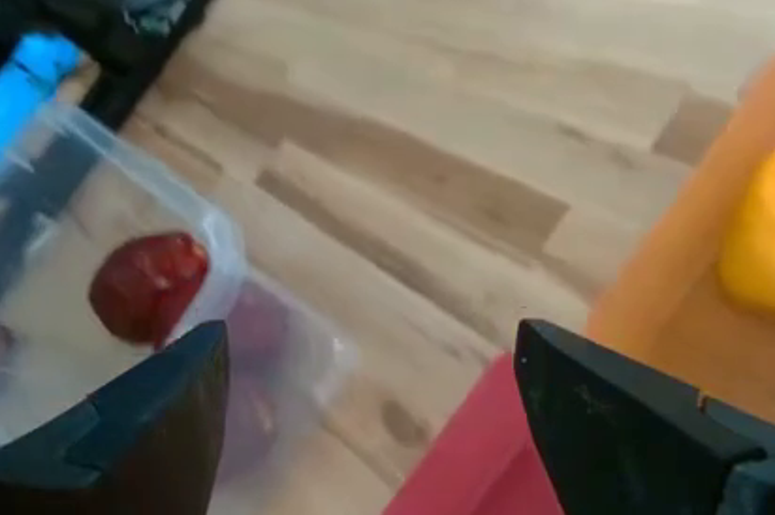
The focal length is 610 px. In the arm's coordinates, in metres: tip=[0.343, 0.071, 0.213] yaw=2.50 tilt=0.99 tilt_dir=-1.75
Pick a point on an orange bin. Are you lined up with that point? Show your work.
Orange bin: pixel (774, 363)
Spot straight below the gripper: (634, 476)
Offset right in the picture ~ 0.064 m
Offset up in the picture ~ 0.041 m
Picture right, in the arm's axes = (cos(yaw), sin(yaw)) = (cos(2.50), sin(2.50)) = (-0.801, 0.598)
Picture up, in the arm's axes = (-sin(yaw), cos(yaw)) = (-0.598, -0.801)
Move = offset right * picture right + offset up * picture up = 0.064 * (-0.801, 0.598) + 0.041 * (-0.598, -0.801) = (-0.076, 0.005) m
Goal = tip + move = (0.343, 0.071) + (-0.076, 0.005) = (0.267, 0.076) m
Length of the move = sqrt((-0.076)**2 + 0.005**2) = 0.076 m
Lined up (within 0.02 m)? 0.076 >= 0.02, so no
